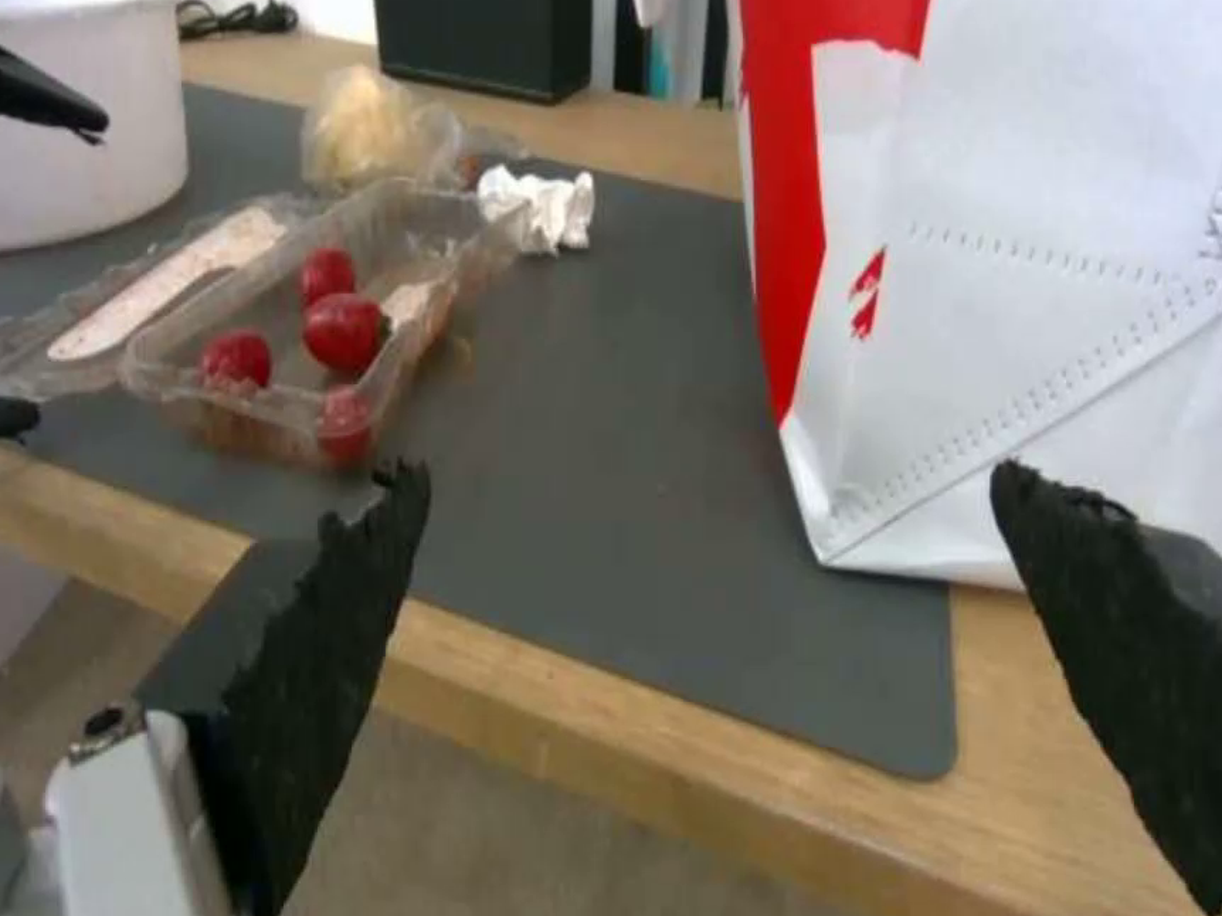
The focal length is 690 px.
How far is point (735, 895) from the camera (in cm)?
102.5
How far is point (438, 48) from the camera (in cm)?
72.6
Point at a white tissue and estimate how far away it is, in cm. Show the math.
Pixel: (560, 204)
Endpoints: (479, 205), (592, 215)
Span in the image = sqrt((592 - 479)**2 + (215 - 205)**2) = 113 px
True span ~ 7.0 cm
Depth = focal length * true span / span in the image = 690 * 7.0 / 113 = 42.7 cm
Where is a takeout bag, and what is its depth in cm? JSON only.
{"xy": [1042, 197], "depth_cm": 19.7}
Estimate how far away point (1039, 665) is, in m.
0.235
